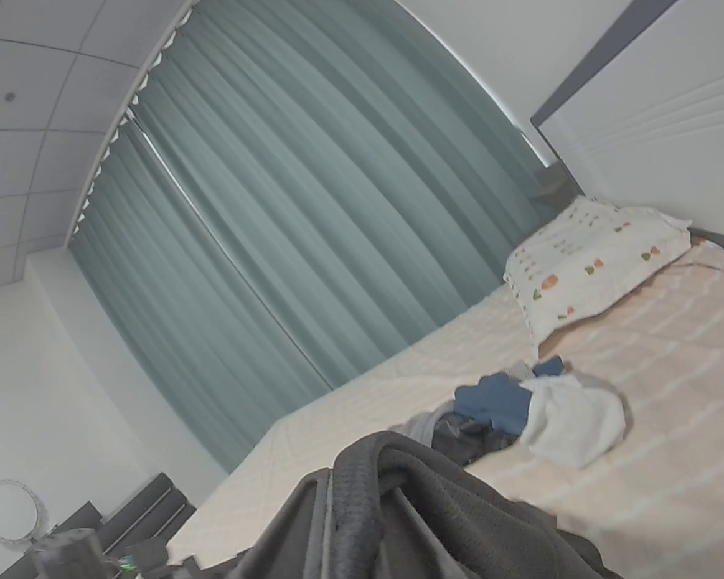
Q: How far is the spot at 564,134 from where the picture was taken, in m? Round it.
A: 0.9m
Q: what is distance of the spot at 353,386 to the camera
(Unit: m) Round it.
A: 1.5m
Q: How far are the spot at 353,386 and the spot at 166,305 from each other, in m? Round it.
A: 1.7m
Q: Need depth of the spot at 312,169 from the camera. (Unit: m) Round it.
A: 1.7m
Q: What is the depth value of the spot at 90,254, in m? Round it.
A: 2.4m
